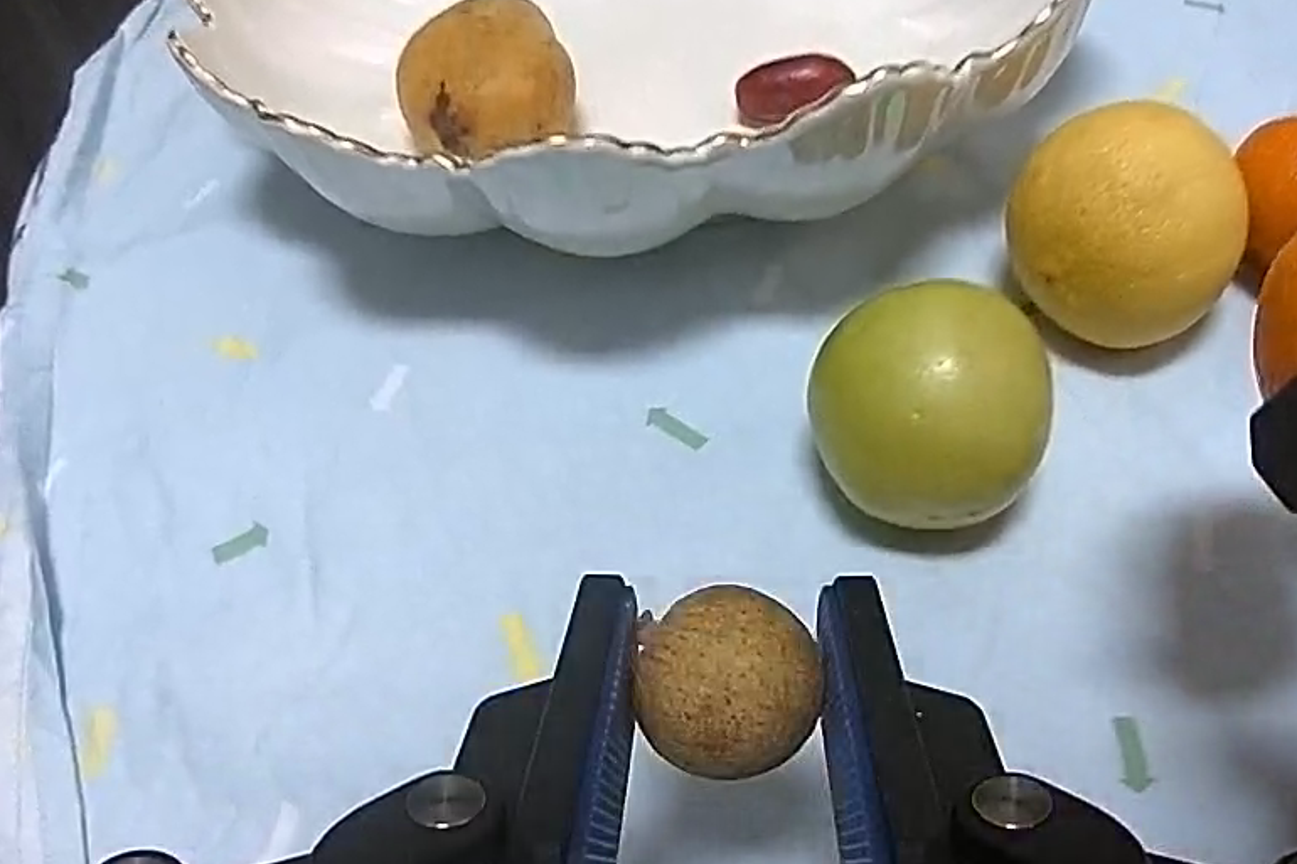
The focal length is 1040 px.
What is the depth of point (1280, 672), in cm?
17.0
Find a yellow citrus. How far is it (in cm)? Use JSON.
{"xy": [1126, 214], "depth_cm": 20.0}
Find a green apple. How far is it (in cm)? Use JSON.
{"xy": [928, 396], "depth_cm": 17.8}
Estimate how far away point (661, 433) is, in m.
0.22
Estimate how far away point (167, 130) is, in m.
0.31
